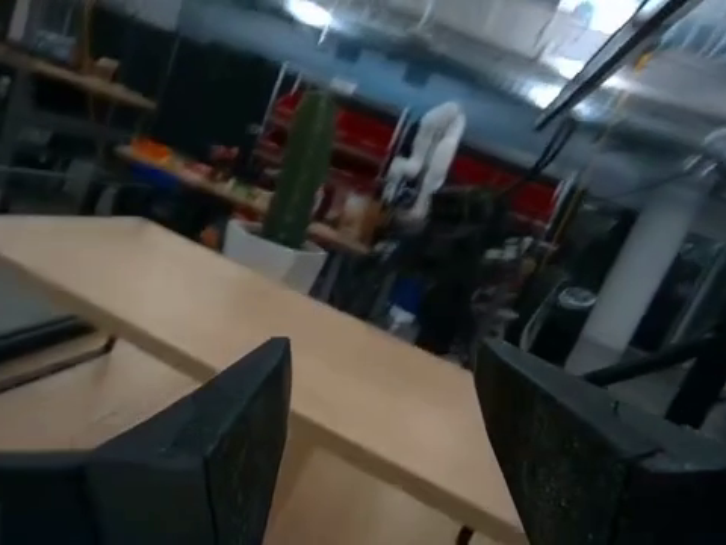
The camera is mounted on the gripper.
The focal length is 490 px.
Q1. Give the depth of the spot at pixel (422, 377) relative to the camera. Report lengths in meters.
A1. 0.35 m.

Q2. Estimate the camera's range to the spot at pixel (666, 85). Report lengths in meters.
A2. 3.58 m.

Q3. What's the camera's distance to the spot at pixel (167, 44)? Report lengths in meters.
A3. 3.73 m.

Q4. Checking: how far is the spot at pixel (622, 99) from my camera right now? Report lengths in meters.
A4. 4.02 m.

Q5. What's the depth of the spot at pixel (112, 276) in this frame? Report lengths in meters.
A5. 0.31 m.

Q6. Is the spot at pixel (481, 44) or the spot at pixel (583, 477) the nearer one?
A6. The spot at pixel (583, 477).

